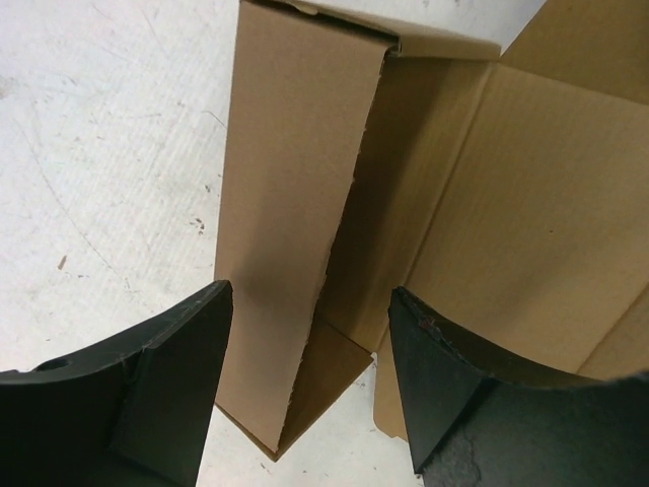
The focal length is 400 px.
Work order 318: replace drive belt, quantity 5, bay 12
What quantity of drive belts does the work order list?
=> 5 drive belts
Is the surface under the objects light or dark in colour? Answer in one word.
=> Light
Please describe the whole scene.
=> An open brown cardboard box with its flaps spread lies on a pale, scuffed surface. Two dark gripper fingers reach in from the bottom of the view, one on the left and one on the right.
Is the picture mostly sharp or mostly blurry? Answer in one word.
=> Sharp
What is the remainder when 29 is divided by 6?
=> The remainder is 5, because 6 times 4 is 24.
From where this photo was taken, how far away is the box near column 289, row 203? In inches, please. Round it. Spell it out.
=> Five inches.
